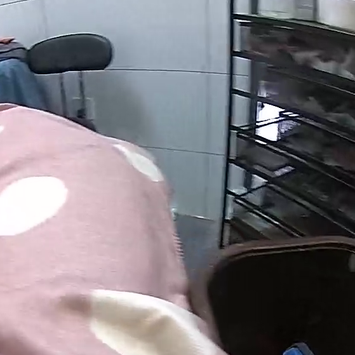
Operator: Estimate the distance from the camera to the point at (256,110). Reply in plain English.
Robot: The point at (256,110) has a depth from the camera of 75.0 cm.
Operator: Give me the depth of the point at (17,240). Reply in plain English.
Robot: The range from the camera to the point at (17,240) is 26.1 cm.
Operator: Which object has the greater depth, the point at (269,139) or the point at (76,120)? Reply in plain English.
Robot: Between the point at (76,120) and the point at (269,139), the one that lies farther from the camera is the point at (76,120).
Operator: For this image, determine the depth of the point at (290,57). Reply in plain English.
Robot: In camera coordinates, the point at (290,57) has a depth of 62.3 cm.
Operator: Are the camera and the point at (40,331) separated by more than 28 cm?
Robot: Nope.
